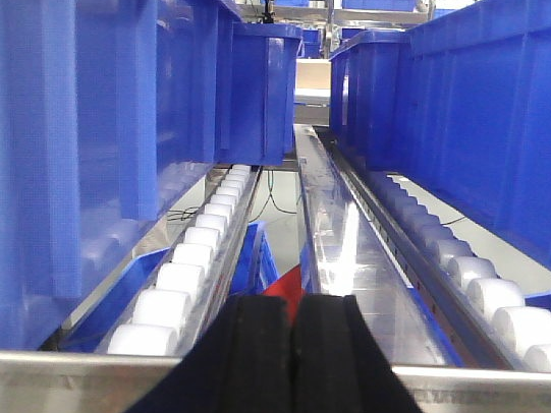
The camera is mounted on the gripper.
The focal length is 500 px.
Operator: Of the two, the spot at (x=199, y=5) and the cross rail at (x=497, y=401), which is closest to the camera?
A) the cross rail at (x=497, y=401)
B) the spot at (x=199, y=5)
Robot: A)
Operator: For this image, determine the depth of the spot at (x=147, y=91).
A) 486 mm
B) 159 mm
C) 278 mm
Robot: C)
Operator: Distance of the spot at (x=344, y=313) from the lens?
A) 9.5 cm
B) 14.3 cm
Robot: A)
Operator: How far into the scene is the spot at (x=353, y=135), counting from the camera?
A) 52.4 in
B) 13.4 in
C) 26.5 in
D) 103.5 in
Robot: C)
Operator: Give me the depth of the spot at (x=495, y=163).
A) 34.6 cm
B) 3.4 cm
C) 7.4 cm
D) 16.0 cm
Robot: A)
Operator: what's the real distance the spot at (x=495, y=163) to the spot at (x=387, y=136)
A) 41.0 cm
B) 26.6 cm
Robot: B)
